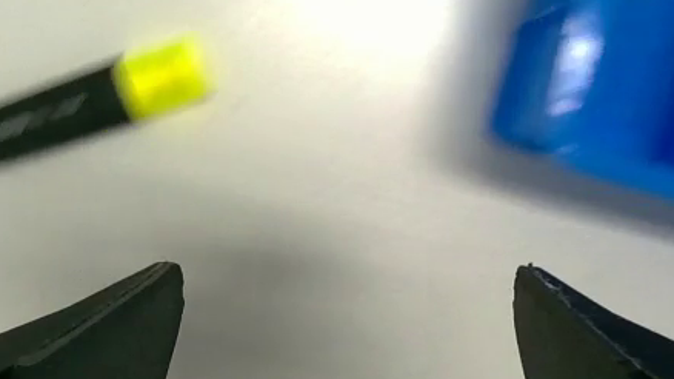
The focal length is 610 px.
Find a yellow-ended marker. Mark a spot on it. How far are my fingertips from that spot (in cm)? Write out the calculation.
Where the fingertips would meet: pixel (345, 277), depth ≈ 14.9 cm
Yellow-ended marker: pixel (137, 87), depth ≈ 25.6 cm
Ahead = object depth - fingertip depth = 25.6 - 14.9 = 10.7 cm
Right of the fingertips ≈ -9.2 cm
Down from the fingertips ≈ -6.9 cm
Distance = sqrt(ahead^2 + right^2 + down^2) = sqrt(10.7^2 + (-9.2)^2 + (-6.9)^2) = 15.7 cm
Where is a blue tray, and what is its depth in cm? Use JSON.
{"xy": [660, 83], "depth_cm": 29.4}
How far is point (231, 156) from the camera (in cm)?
28.0
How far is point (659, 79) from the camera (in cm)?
29.5
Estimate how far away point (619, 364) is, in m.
0.086
